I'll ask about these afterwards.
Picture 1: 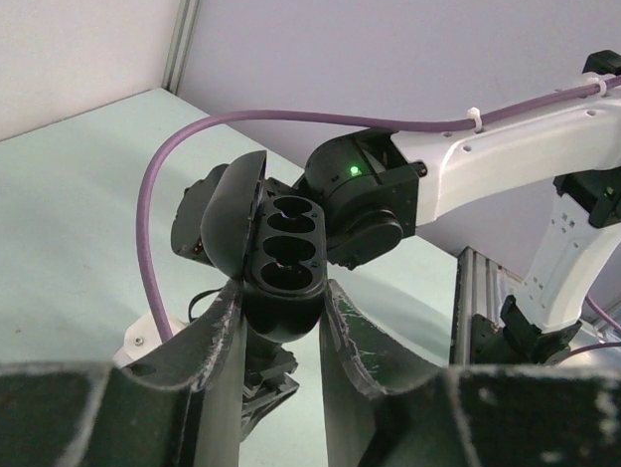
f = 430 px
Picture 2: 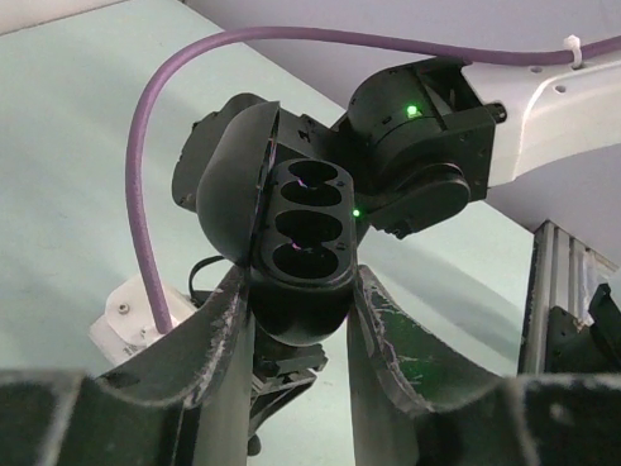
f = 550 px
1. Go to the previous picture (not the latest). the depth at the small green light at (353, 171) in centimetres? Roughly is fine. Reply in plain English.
The small green light at (353, 171) sits 29 centimetres from the camera.
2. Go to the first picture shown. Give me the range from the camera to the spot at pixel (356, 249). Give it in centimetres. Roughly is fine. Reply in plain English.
The picture puts the spot at pixel (356, 249) at a depth of 29 centimetres.
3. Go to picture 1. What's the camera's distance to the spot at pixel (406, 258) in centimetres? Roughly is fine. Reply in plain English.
The spot at pixel (406, 258) appears at a camera distance of 79 centimetres.
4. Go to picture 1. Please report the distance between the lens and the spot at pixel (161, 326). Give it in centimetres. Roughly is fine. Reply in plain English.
Relative to the camera, the spot at pixel (161, 326) sits at a depth of 27 centimetres.
